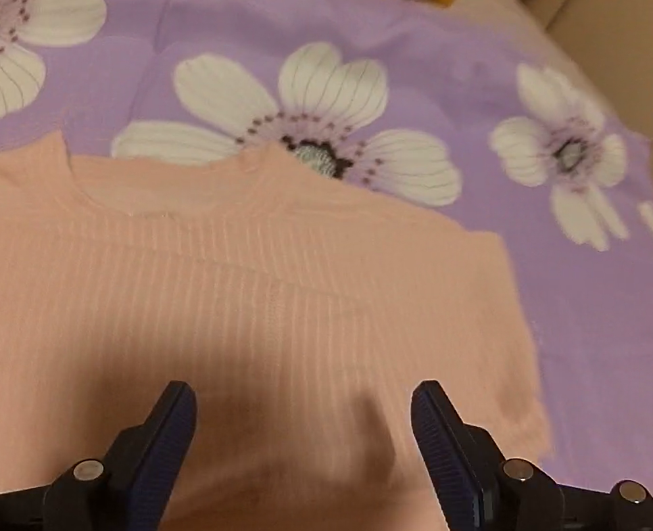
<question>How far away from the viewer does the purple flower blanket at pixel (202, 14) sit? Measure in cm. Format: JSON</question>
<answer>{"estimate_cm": 25.8}</answer>
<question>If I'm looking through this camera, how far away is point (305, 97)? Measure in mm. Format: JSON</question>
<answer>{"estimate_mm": 289}</answer>
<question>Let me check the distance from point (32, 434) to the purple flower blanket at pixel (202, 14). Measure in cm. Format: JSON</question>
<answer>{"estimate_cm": 28.6}</answer>
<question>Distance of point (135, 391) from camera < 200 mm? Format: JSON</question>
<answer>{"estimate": true}</answer>
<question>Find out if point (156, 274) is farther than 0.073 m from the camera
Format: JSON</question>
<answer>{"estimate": true}</answer>
